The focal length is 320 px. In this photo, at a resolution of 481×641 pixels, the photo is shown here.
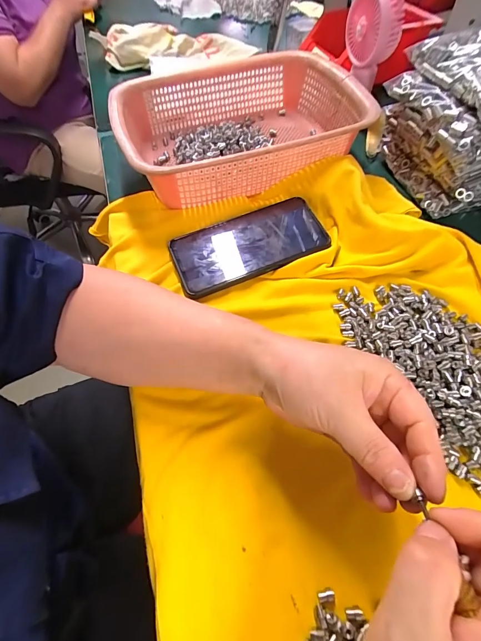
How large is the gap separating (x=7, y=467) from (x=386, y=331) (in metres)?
0.304

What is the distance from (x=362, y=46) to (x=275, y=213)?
0.268 m

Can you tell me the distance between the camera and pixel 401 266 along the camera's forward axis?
0.328 meters

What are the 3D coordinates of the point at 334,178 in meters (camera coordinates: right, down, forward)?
(0.103, -0.157, 0.351)

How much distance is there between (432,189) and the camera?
0.369 meters

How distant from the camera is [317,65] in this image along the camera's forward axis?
1.372ft

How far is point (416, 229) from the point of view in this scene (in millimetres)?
325

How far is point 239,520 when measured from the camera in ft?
0.727

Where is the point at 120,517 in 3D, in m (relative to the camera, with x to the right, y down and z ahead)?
(-0.163, 0.268, 0.432)

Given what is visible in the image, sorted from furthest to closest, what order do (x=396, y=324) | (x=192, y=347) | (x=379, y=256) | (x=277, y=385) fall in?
(x=379, y=256)
(x=396, y=324)
(x=192, y=347)
(x=277, y=385)

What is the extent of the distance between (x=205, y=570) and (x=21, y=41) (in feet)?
3.565

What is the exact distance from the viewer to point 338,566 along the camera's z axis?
0.205m

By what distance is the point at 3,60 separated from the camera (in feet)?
2.382

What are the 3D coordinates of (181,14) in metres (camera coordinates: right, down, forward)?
(-0.139, -0.720, 0.749)

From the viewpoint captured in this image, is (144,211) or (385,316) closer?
(385,316)

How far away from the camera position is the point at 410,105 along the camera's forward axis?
35.9cm

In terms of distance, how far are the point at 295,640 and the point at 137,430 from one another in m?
0.168

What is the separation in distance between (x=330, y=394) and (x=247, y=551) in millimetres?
127

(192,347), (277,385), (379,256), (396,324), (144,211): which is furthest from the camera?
(144,211)

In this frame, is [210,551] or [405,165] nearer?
[210,551]

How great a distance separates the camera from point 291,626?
193mm

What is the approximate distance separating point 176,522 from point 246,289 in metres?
0.209

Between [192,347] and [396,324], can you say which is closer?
[192,347]
